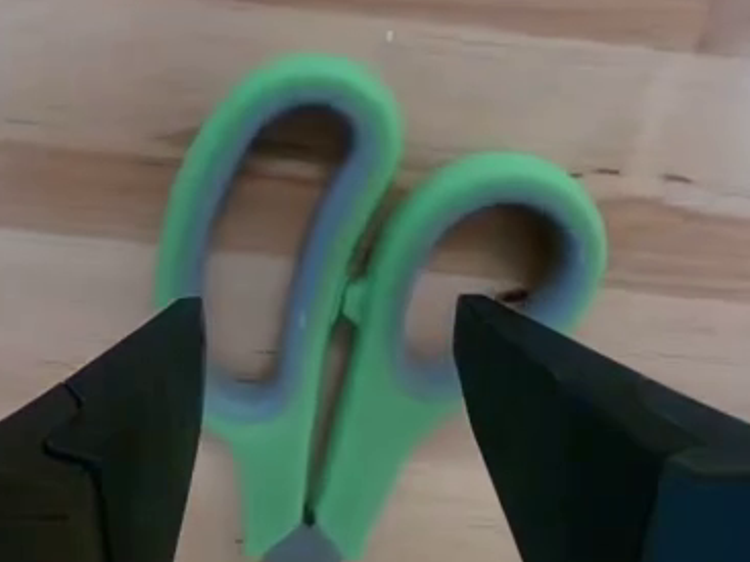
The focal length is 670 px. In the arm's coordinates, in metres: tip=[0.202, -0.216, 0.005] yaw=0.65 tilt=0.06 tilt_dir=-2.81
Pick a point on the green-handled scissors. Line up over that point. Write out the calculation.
Green-handled scissors: at (348, 278)
Where the gripper would land: (340, 289)
Gap right in the image ~ 0.001 m
Gap up in the image ~ 0.002 m
Image right, in the arm's axes = (cos(yaw), sin(yaw)) = (cos(0.65), sin(0.65)) = (0.796, 0.605)
Image up, in the arm's axes = (-sin(yaw), cos(yaw)) = (-0.605, 0.796)
Move = gap right * image right + gap up * image up = 0.001 * (0.796, 0.605) + 0.002 * (-0.605, 0.796) = (0.000, 0.002) m
New position = tip + move = (0.202, -0.216) + (0.000, 0.002) = (0.202, -0.214) m
Distance to move = sqrt(0.000**2 + 0.002**2) = 0.002 m
Lined up to begin with (within 0.02 m)? 0.002 < 0.02, so yes
